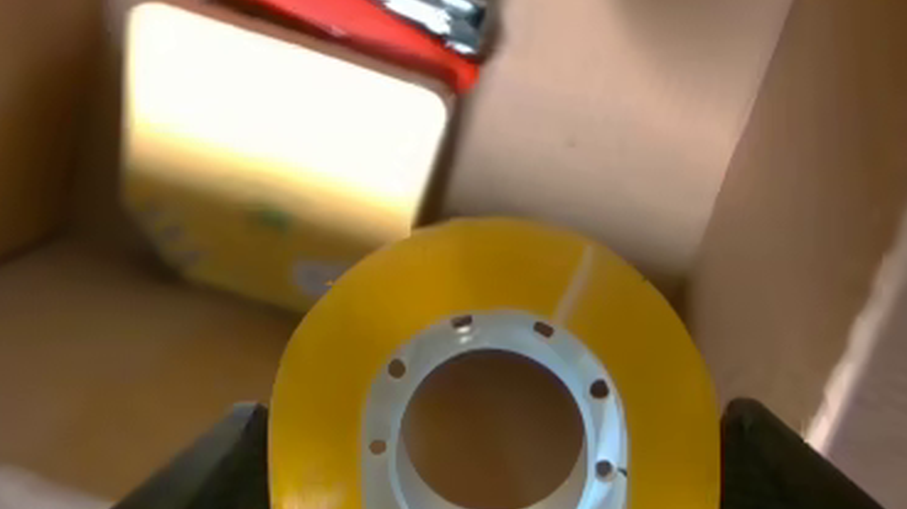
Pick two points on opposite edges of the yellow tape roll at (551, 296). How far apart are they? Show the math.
Actual size ≈ 4.7 cm
Edges: (271, 419), (714, 419)
Apparent size = 714 - 271 = 443 px
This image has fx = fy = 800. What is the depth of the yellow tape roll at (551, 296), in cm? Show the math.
Depth = focal length * actual size / apparent size = 800 * 4.7 / 443 = 8.5 cm
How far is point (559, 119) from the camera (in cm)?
21.7
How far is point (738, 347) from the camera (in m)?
0.176
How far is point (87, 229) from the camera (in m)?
0.240
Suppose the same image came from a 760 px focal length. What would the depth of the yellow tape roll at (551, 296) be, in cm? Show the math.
Depth = focal length * actual size / apparent size = 760 * 4.7 / 443 = 8.1 cm
